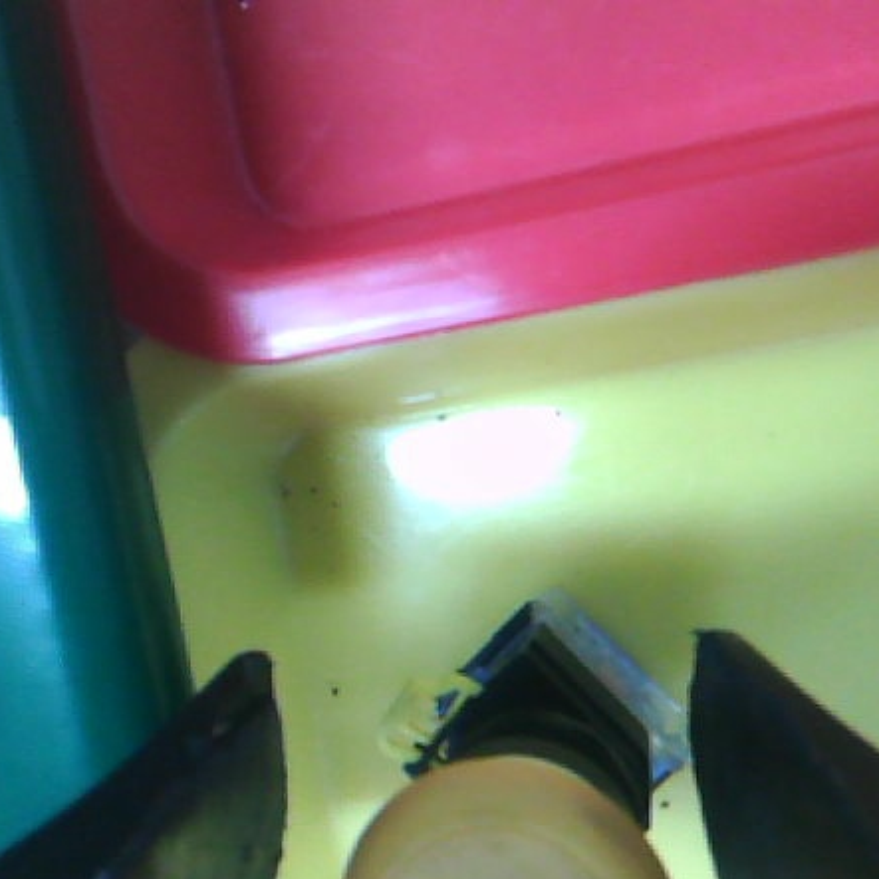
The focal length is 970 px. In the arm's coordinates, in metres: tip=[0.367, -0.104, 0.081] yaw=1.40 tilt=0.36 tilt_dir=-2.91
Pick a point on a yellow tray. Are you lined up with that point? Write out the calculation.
Yellow tray: pixel (846, 461)
Going straight down, the gripper lands at: (501, 721)
Gap right in the picture ≈ 0.052 m
Gap up in the picture ≈ 0.027 m
Picture right, in the arm's axes = (cos(yaw), sin(yaw)) = (cos(1.40), sin(1.40)) = (0.170, 0.985)
Picture up, in the arm's axes = (-sin(yaw), cos(yaw)) = (-0.985, 0.170)
Move = gap right × picture right + gap up × picture up = 0.052 × (0.170, 0.985) + 0.027 × (-0.985, 0.170) = (-0.018, 0.056) m
Goal = tip + move = (0.367, -0.104) + (-0.018, 0.056) = (0.349, -0.048) m
Length of the move = √((-0.018)² + 0.056²) = 0.059 m
Lined up (within 0.02 m)? 0.059 ≥ 0.02, so no
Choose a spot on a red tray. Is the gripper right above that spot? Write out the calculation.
Red tray: pixel (334, 173)
Going straight down, the gripper lands at: (501, 721)
Gap right in the picture ≈ -0.037 m
Gap up in the picture ≈ 0.082 m
Picture right, in the arm's axes = (cos(yaw), sin(yaw)) = (cos(1.40), sin(1.40)) = (0.170, 0.985)
Picture up, in the arm's axes = (-sin(yaw), cos(yaw)) = (-0.985, 0.170)
Move = gap right × picture right + gap up × picture up = -0.037 × (0.170, 0.985) + 0.082 × (-0.985, 0.170) = (-0.087, -0.023) m
Goal = tip + move = (0.367, -0.104) + (-0.087, -0.023) = (0.280, -0.127) m
Length of the move = √((-0.087)² + (-0.023)²) = 0.090 m
Lined up (within 0.02 m)? 0.090 ≥ 0.02, so no
